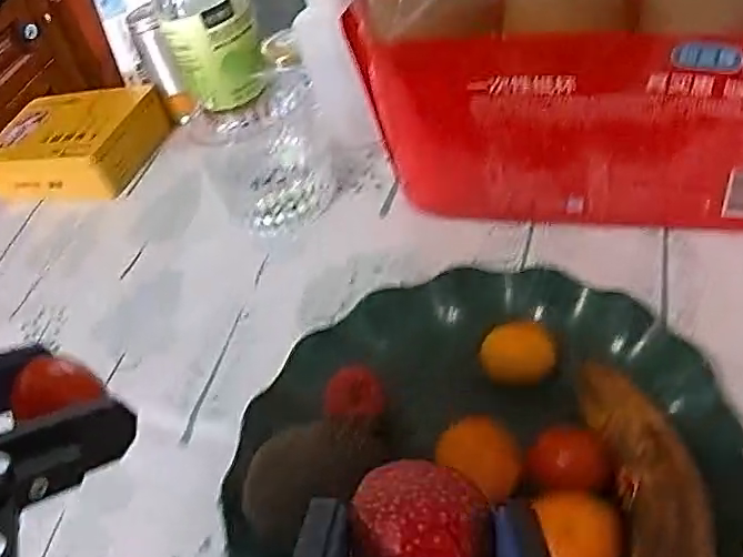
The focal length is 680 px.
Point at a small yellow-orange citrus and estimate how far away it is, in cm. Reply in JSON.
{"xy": [515, 351], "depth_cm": 32.7}
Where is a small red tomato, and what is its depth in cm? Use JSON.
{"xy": [569, 458], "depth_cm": 28.2}
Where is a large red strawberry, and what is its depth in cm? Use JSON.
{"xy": [419, 539], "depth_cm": 11.6}
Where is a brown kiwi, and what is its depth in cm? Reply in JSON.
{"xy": [291, 478], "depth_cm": 27.0}
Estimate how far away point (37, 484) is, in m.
0.13
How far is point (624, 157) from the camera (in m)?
0.35
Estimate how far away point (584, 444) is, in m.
0.28
